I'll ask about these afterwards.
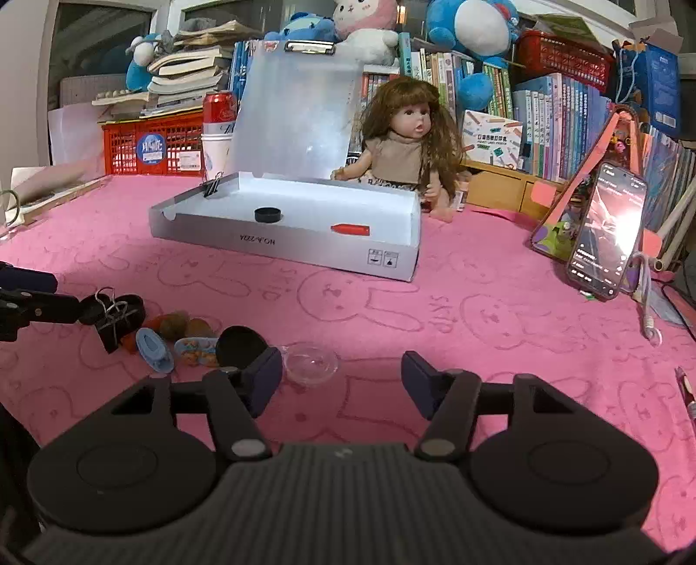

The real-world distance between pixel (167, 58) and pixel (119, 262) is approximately 0.547 m.
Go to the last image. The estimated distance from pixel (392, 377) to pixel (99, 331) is 0.194 m.
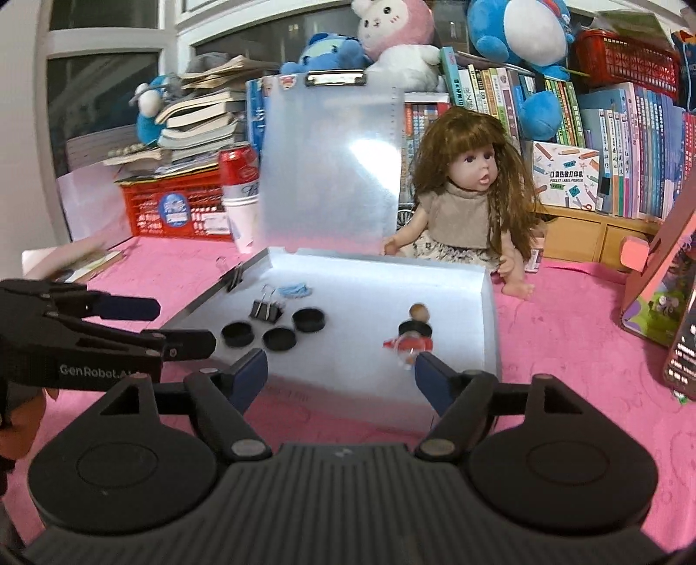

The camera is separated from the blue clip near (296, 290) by 0.384 m.
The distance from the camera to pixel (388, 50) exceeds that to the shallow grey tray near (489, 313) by 0.183 m.
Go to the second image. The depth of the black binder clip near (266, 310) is 0.345 m.
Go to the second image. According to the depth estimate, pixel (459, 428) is 0.062 m from the camera.
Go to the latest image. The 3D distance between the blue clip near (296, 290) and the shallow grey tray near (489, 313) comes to 0.219 m.
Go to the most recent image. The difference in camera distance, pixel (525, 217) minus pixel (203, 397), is 0.303 m.
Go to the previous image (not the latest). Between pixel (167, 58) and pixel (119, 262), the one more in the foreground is pixel (119, 262).
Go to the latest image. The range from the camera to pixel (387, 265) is 0.408 m.
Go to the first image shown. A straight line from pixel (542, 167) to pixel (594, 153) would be 0.230 m long.
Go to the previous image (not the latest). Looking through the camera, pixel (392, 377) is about 0.193 m away.
